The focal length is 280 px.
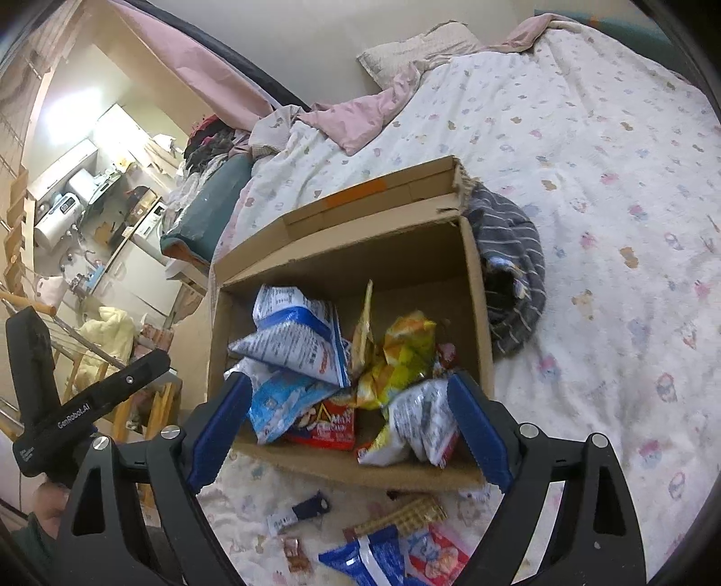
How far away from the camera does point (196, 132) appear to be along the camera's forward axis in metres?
0.86

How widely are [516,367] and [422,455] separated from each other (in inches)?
4.85

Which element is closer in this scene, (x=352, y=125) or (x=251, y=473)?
(x=251, y=473)

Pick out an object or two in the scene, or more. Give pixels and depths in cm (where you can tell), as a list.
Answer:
- yellow-orange bag (406, 356): 20.8 cm
- blue wrapper (365, 561)
- wafer pack (406, 514): 18.9 cm
- red packet (329, 426): 27.5 cm
- dark striped garment (509, 266): 21.3 cm
- open cardboard box (473, 289): 16.3 cm

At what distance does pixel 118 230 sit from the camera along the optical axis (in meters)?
2.08

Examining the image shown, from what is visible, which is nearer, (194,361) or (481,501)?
(481,501)

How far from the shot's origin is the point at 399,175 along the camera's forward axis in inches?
13.55

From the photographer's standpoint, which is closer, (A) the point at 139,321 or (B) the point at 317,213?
(B) the point at 317,213

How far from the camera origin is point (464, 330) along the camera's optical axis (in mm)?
251

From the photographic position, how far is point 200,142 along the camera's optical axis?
825mm

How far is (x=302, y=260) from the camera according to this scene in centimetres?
24.9

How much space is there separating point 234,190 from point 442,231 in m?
0.67

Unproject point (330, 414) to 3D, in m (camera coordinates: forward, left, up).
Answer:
(0.278, 0.019, -0.121)

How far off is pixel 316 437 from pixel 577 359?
275 millimetres

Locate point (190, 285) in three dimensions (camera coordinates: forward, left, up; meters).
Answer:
(1.045, 0.673, 0.062)

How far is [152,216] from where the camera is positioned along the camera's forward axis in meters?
2.26

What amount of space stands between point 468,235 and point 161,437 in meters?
0.20

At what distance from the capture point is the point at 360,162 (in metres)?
0.58
